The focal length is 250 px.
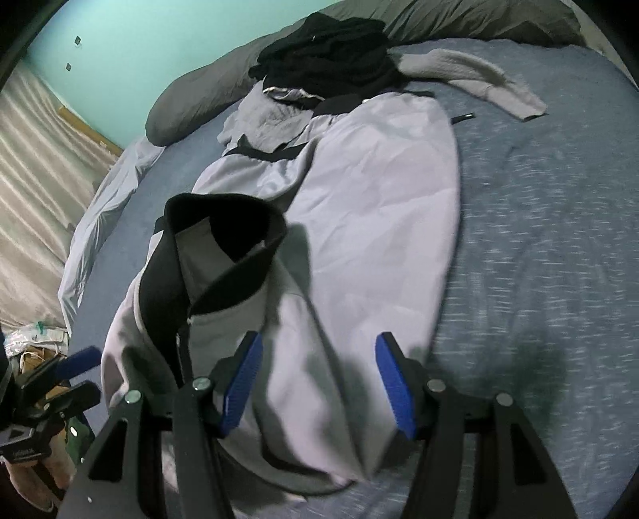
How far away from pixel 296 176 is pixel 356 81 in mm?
214

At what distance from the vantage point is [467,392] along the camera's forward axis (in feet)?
0.418

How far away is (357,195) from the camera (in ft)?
0.683

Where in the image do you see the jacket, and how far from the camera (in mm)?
(360, 208), 203 mm

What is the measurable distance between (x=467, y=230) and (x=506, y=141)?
14.1cm

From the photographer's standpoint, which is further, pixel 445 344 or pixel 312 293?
pixel 312 293

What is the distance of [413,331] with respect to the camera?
15.6 cm

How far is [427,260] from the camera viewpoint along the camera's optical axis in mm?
166

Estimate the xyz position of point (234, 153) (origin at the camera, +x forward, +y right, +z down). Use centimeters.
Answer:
(30.9, -12.2, -17.5)

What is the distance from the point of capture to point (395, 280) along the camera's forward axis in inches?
6.60

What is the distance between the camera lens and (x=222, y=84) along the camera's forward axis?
1.955 feet

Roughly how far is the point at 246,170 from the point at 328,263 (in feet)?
0.621

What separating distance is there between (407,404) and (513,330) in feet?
0.380

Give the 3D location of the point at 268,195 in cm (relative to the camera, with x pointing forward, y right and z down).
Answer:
(25.7, -5.5, -8.8)

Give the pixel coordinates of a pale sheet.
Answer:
[100,216]

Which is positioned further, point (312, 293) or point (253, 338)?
point (312, 293)

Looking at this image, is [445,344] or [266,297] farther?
[266,297]

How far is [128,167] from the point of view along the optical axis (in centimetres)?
87.9

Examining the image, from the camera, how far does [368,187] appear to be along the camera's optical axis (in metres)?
0.204
